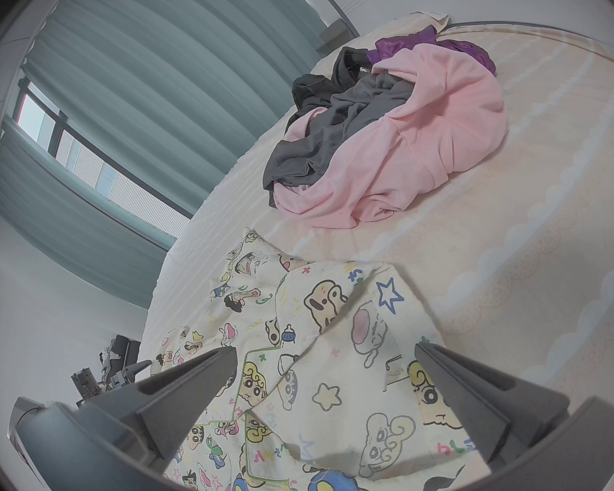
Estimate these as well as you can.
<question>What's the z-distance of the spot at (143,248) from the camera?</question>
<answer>Around 154.6 cm.</answer>
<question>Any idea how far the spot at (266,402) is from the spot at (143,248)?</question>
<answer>I get 207.1 cm.</answer>
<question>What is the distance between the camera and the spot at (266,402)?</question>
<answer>It's 16.2 cm away.</answer>
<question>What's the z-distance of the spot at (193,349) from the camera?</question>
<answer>It's about 28.3 cm away.</answer>
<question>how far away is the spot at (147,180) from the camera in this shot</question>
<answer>Estimated at 125.1 cm.</answer>
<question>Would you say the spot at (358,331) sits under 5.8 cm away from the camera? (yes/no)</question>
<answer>no</answer>
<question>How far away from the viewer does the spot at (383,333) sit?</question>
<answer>It's 12.9 cm away.</answer>
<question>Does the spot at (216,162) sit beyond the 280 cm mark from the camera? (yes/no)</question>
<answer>no</answer>
